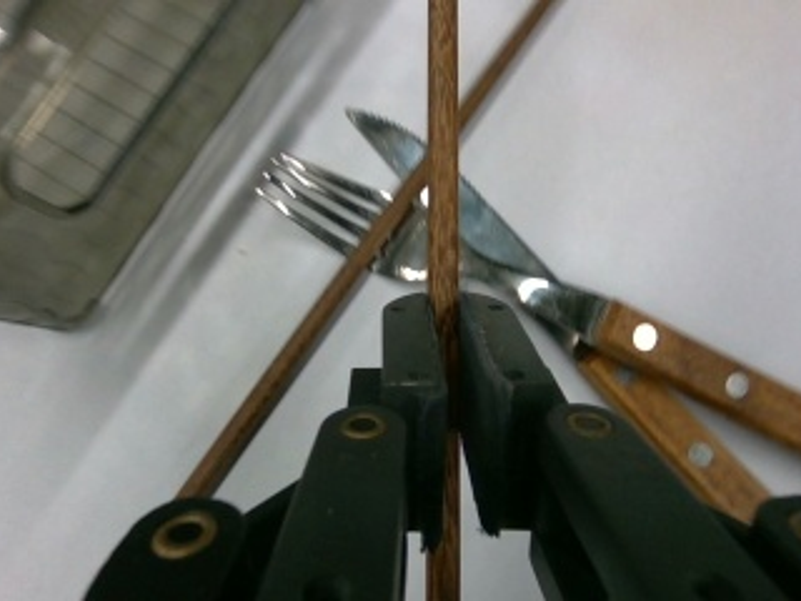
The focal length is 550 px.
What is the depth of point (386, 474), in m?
0.061
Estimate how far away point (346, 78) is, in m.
0.181
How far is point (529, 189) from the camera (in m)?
0.169
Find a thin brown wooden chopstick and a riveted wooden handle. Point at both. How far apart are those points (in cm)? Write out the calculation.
Thin brown wooden chopstick: pixel (249, 419), depth ≈ 16.2 cm
Riveted wooden handle: pixel (634, 339), depth ≈ 13.9 cm
Gap across the image ≈ 10.8 cm
Depth gap = 16.2 - 13.9 = 2.3 cm
Total distance = √(gap across the image² + depth gap²) = √(10.8² + 2.3²) = 11.0 cm
